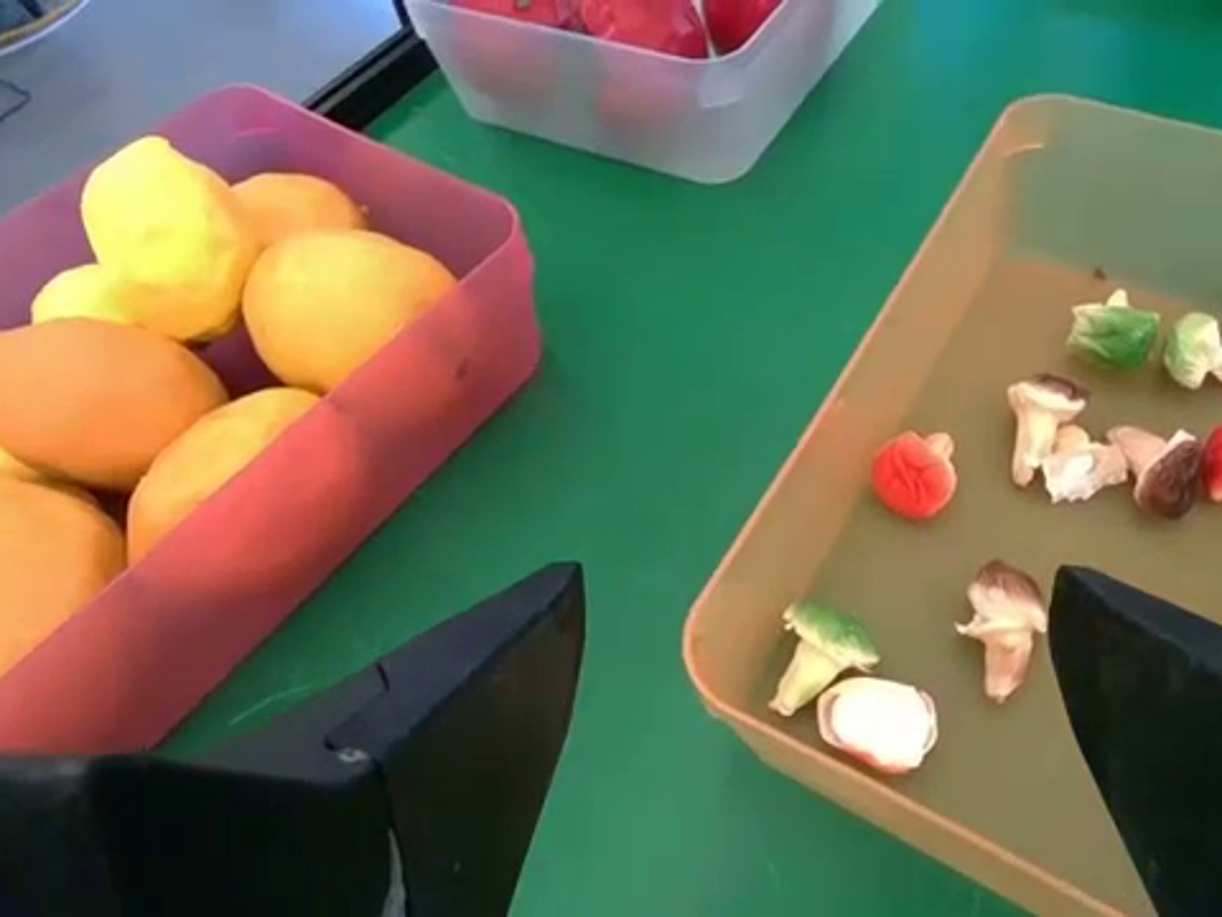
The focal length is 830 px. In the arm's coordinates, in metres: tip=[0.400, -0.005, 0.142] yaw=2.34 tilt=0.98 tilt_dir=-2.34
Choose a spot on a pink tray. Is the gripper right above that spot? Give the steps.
Pink tray: pixel (123, 671)
Spot straight below the gripper: (789, 848)
Gap right in the image ≈ -0.189 m
Gap up in the image ≈ 0.041 m
Image right, in the arm's axes = (cos(yaw), sin(yaw)) = (cos(2.34), sin(2.34)) = (-0.696, 0.718)
Image up, in the arm's axes = (-sin(yaw), cos(yaw)) = (-0.718, -0.696)
Move = gap right · image right + gap up · image up = -0.189 · (-0.696, 0.718) + 0.041 · (-0.718, -0.696) = (0.102, -0.164) m
New position = tip + move = (0.400, -0.005) + (0.102, -0.164) = (0.502, -0.169) m
Distance to move = √(0.102² + (-0.164)²) = 0.193 m
Lined up (within 0.02 m)? 0.193 ≥ 0.02, so no
